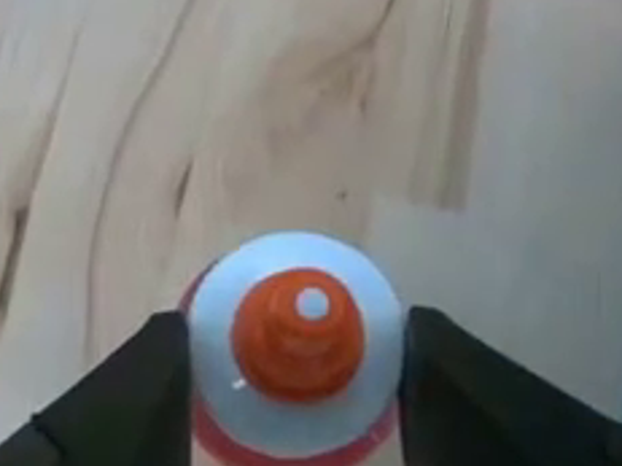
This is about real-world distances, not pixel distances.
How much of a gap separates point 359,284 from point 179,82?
0.395 ft

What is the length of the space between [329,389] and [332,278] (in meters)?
0.013

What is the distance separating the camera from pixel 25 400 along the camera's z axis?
19.4cm

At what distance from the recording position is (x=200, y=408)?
0.105m

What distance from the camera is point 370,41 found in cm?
22.0

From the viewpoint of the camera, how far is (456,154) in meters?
0.214

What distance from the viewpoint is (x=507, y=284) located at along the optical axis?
0.208m

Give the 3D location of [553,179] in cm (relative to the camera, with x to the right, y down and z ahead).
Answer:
(5.7, -1.3, 21.5)

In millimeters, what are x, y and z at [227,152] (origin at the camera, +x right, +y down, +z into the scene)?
(-21, -20, 211)

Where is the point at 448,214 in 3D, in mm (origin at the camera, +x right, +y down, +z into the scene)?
(32, -5, 211)

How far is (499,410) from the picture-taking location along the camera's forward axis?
0.079m

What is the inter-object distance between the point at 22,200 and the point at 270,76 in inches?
2.67

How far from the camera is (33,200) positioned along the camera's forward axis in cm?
20.5

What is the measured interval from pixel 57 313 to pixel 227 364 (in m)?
0.107

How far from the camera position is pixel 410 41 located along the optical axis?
0.221 metres

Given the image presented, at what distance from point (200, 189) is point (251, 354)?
11.0 cm

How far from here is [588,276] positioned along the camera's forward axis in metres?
0.210
